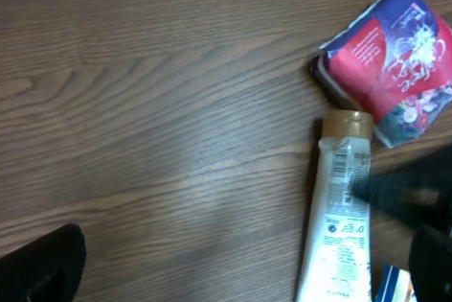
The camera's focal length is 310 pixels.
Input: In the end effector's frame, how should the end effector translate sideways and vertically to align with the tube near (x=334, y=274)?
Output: Right 3.4 in, down 6.8 in
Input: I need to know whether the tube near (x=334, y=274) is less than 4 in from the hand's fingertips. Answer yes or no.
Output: No
